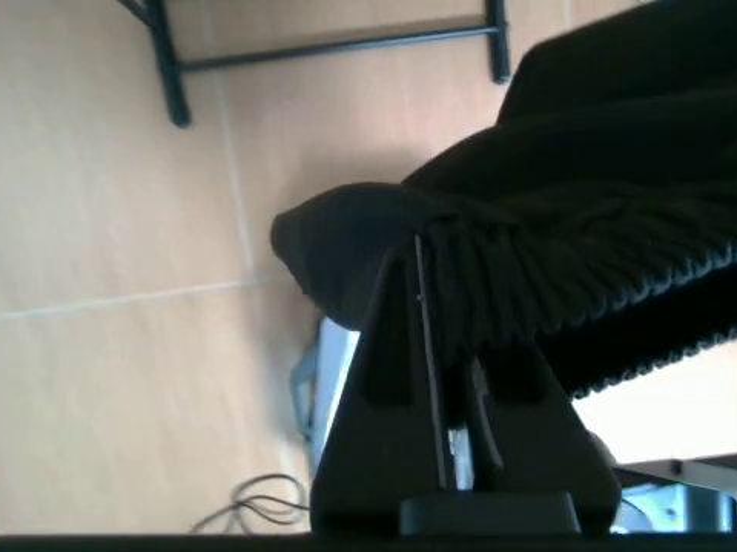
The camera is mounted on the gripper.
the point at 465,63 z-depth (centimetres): 118.6
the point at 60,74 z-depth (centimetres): 112.9
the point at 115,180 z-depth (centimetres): 116.9
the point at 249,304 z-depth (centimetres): 124.2
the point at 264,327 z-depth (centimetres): 125.4
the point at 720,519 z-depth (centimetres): 39.7
